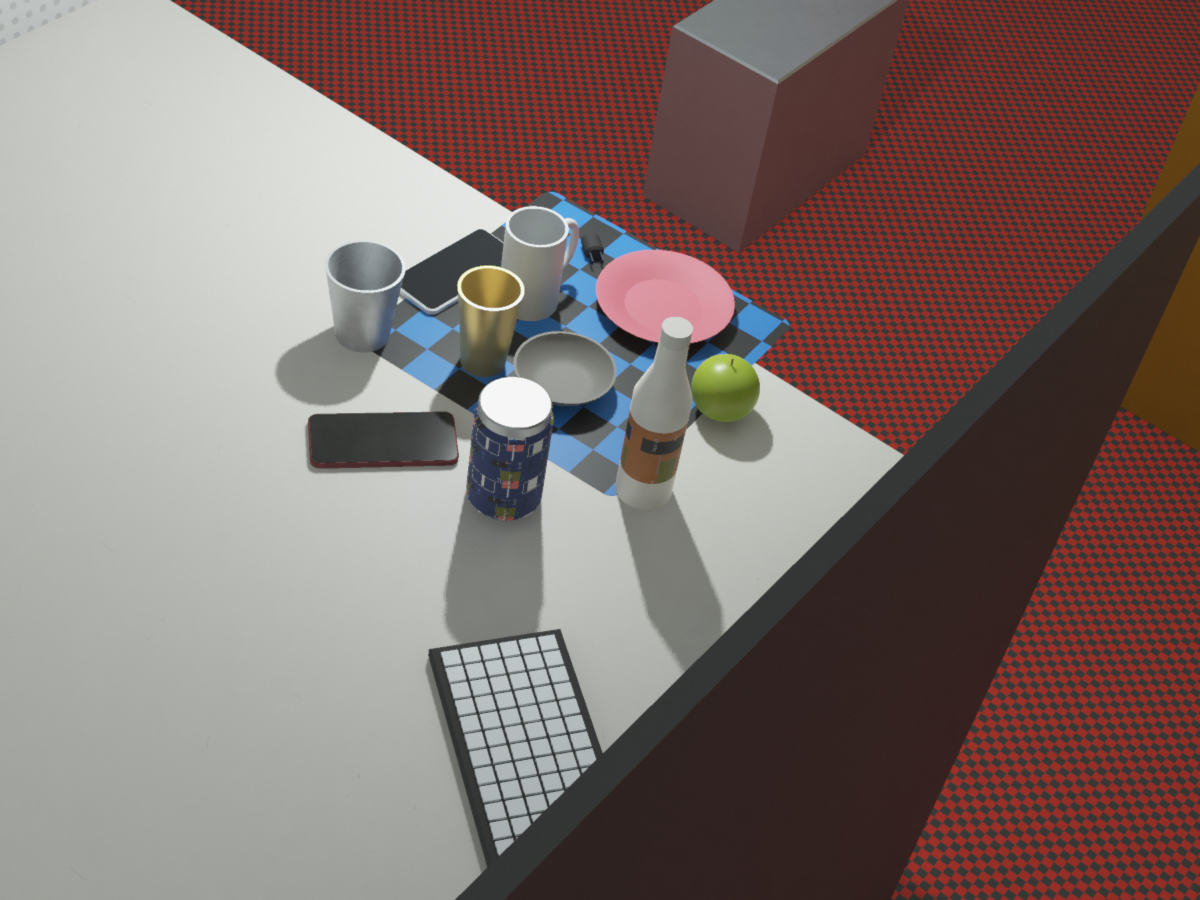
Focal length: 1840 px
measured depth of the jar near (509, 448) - 5.9 feet
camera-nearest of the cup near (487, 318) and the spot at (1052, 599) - the cup near (487, 318)
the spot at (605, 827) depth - 3.6 feet
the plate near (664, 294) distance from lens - 7.0 feet
